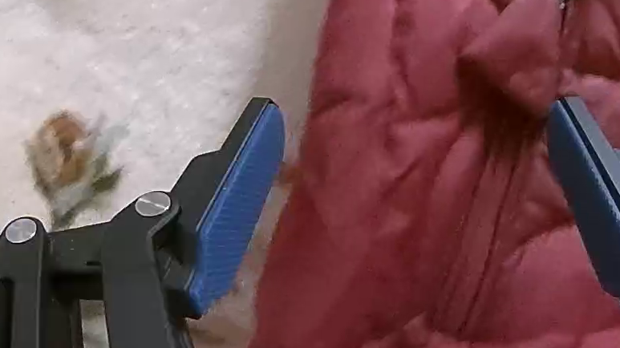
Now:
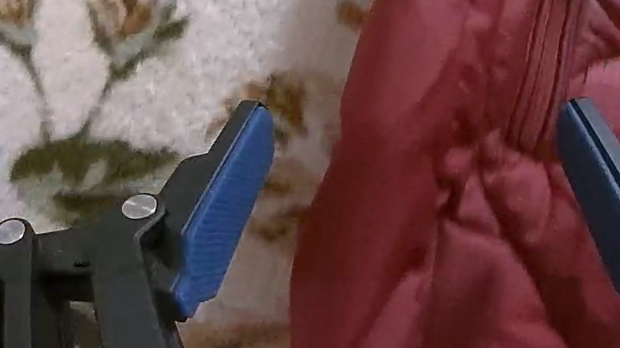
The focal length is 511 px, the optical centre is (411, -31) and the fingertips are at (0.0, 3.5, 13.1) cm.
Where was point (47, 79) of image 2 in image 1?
out of view
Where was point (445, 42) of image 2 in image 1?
[353, 256]
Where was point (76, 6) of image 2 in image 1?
[18, 147]
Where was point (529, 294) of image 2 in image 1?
out of view
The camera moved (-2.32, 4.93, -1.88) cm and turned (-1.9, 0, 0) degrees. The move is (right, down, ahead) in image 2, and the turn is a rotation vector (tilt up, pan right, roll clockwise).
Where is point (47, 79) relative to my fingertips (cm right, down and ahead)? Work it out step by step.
Match in image 1: out of view, so can't triangulate
Depth ~ 14.6 cm
Right of the camera ~ -13.1 cm
Down from the camera ~ 4.0 cm
From the fingertips = (right, down, depth) - fingertips = (-13.1, 4.0, 14.6) - (0.0, 3.5, 13.1) = (-13.1, 0.5, 1.5) cm
Between the fingers? no
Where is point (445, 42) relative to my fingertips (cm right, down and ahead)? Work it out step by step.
Match in image 1: (353, 256)
Lens distortion: too large to triangulate
Depth ~ 13.6 cm
Right of the camera = (x - centre x) * depth / focal length = (445 - 411) * 13.6 / 511 = 0.9 cm
Down from the camera = (y - centre y) * depth / focal length = (42 - (-31)) * 13.6 / 511 = 1.9 cm
From the fingertips = (right, down, depth) - fingertips = (0.9, 1.9, 13.6) - (0.0, 3.5, 13.1) = (0.9, -1.6, 0.5) cm
Between the fingers? maybe
